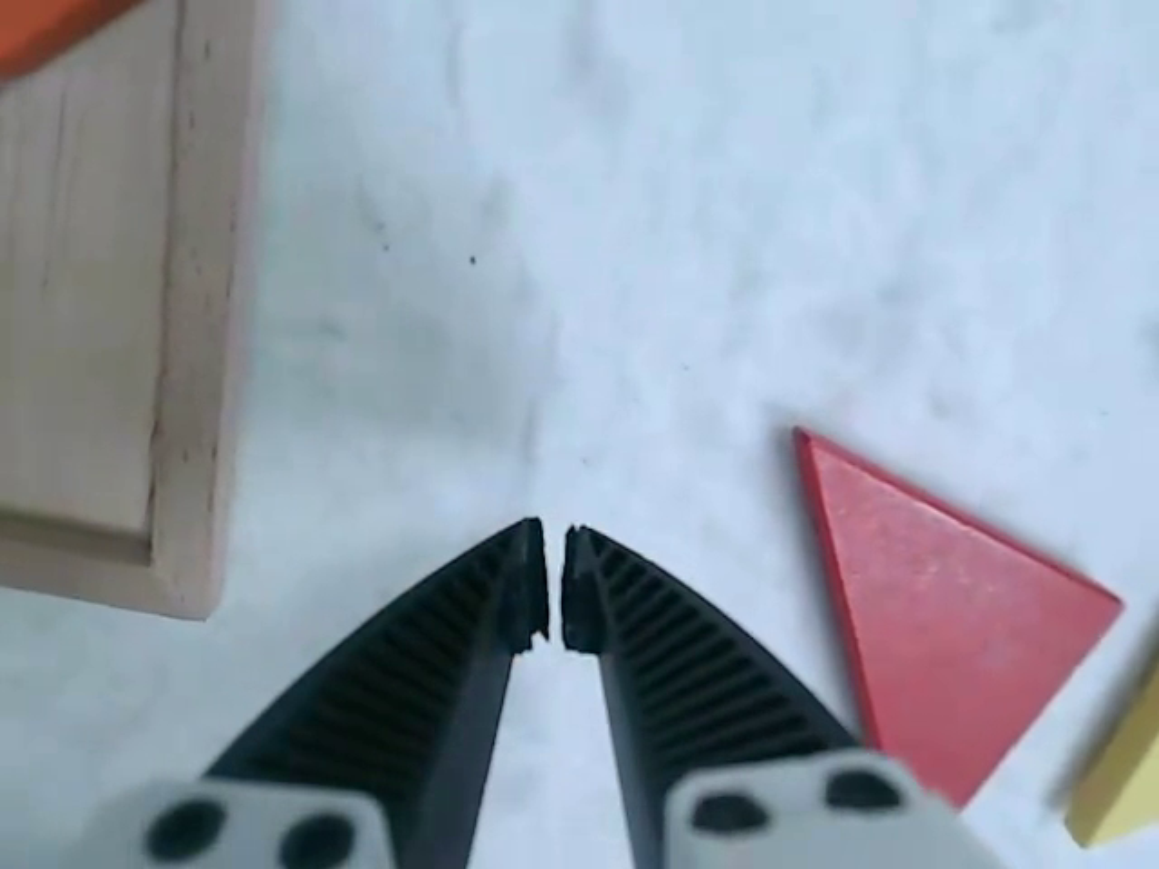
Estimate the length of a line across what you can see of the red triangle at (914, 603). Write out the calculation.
Actual size ≈ 4.1 cm
Edge pixels: (859, 707), (962, 514)
Size in the image = √((962 - 859)² + (707 - 514)²) = 219 px
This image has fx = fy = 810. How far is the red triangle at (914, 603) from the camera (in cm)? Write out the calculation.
Depth = focal length · actual size / size in the image = 810 · 4.1 / 219 = 15.2 cm
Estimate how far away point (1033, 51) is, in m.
0.125
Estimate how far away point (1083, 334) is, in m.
0.138
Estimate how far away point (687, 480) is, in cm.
14.6
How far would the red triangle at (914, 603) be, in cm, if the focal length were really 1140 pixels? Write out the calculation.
Depth = focal length · actual size / size in the image = 1140 · 4.1 / 219 = 21.3 cm
